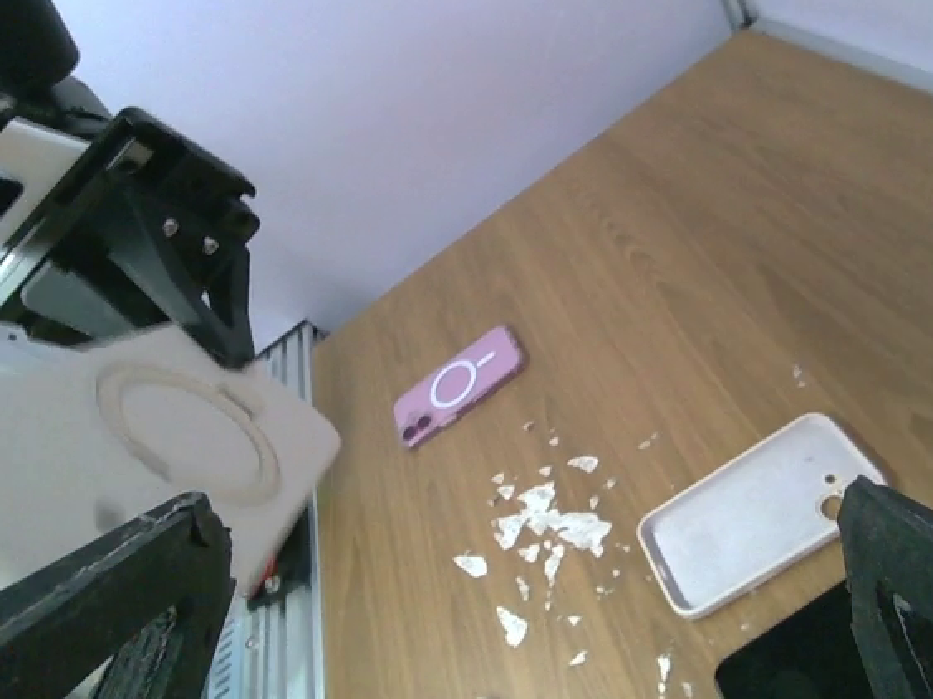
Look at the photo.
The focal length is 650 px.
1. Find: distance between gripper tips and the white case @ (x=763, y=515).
Approximately 366 millimetres.
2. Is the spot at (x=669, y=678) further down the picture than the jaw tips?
Yes.
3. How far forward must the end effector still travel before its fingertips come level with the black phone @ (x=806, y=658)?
Approximately 157 millimetres.
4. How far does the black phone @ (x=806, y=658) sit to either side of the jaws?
Right 148 millimetres.
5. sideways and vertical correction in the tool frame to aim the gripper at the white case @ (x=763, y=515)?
Right 147 millimetres / down 233 millimetres.
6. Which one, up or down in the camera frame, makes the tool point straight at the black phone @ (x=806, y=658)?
Down.
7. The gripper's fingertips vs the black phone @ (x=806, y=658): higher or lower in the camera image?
Higher.
